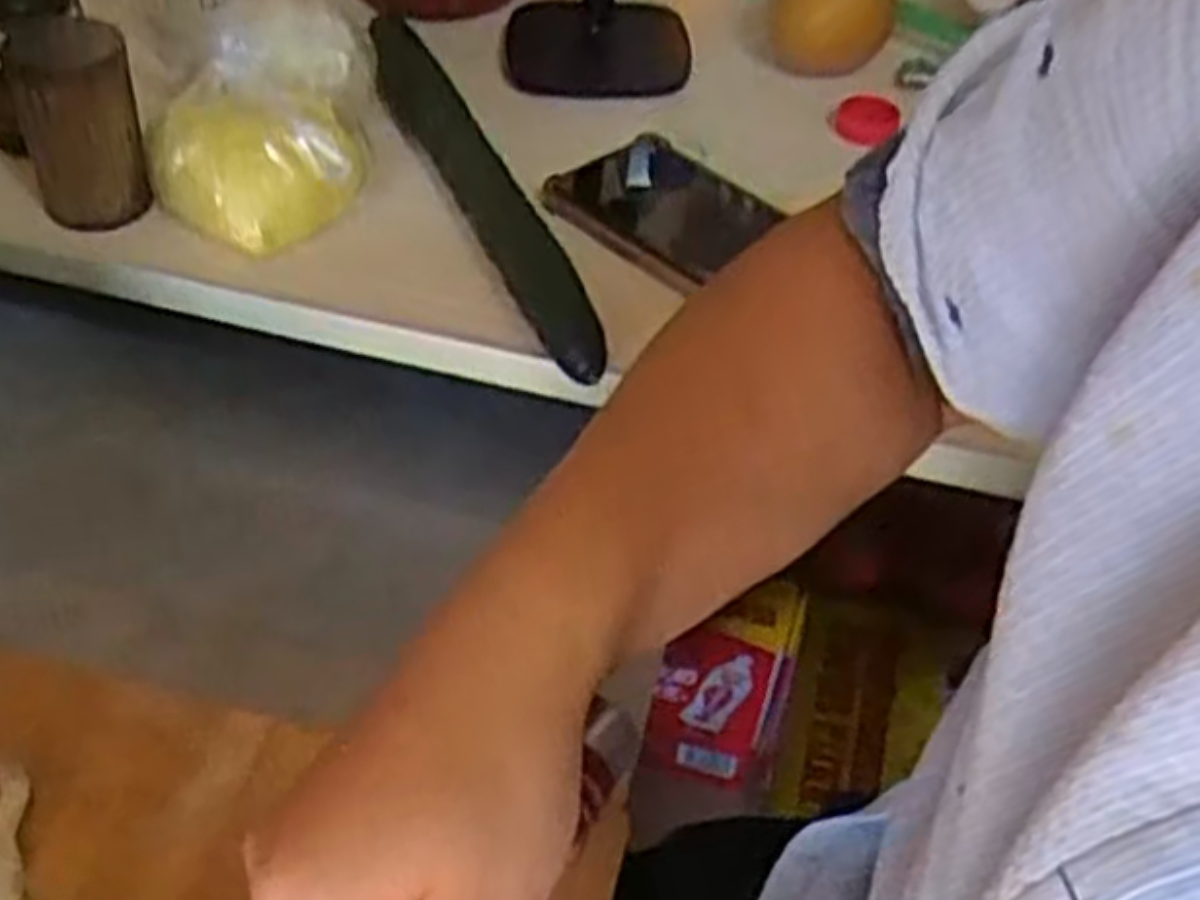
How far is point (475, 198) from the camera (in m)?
0.589
